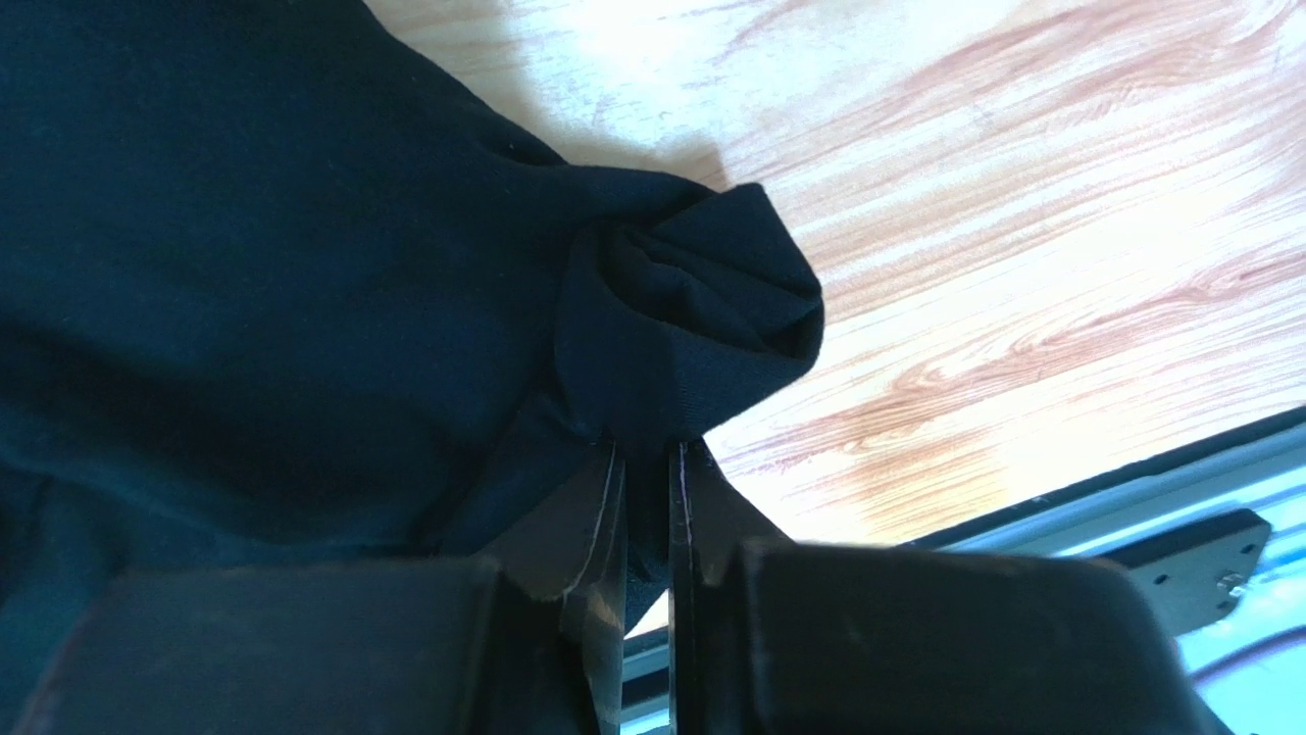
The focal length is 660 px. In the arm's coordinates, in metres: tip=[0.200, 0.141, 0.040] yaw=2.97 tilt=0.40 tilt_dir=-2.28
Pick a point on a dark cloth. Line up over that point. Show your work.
Dark cloth: at (347, 307)
Where the gripper would land: (622, 381)
Gap right in the image: about -0.061 m
Gap up in the image: about 0.029 m
Image right, in the arm's axes = (cos(yaw), sin(yaw)) = (cos(2.97), sin(2.97)) = (-0.985, 0.171)
Image up, in the arm's axes = (-sin(yaw), cos(yaw)) = (-0.171, -0.985)
Move = gap right * image right + gap up * image up = -0.061 * (-0.985, 0.171) + 0.029 * (-0.171, -0.985) = (0.055, -0.039) m
Goal = tip + move = (0.200, 0.141) + (0.055, -0.039) = (0.255, 0.102) m
Length of the move = sqrt(0.055^2 + (-0.039)^2) = 0.067 m
Lined up before the move (within 0.02 m)? 0.067 >= 0.02, so no
